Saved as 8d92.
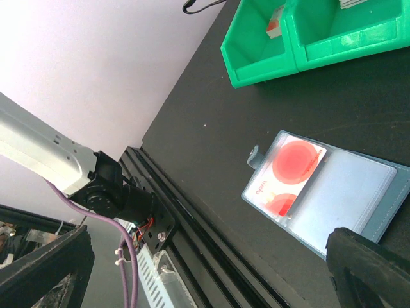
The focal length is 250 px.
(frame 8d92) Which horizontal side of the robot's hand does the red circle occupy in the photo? Right.
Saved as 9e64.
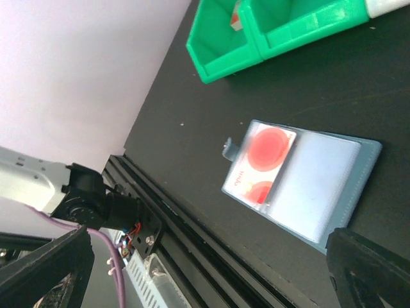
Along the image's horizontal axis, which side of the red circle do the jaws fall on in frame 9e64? Left.
